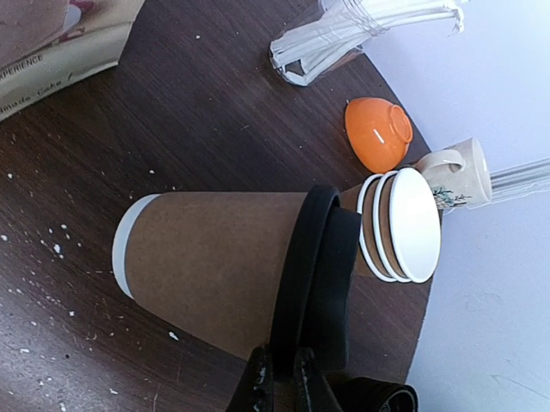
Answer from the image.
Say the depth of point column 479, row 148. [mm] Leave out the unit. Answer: 349
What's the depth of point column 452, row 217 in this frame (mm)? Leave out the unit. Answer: 592
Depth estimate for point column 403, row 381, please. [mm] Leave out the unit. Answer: 363
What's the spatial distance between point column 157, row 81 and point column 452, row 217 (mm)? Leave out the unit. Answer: 641
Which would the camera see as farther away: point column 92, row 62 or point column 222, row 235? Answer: point column 92, row 62
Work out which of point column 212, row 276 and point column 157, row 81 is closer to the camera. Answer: point column 212, row 276
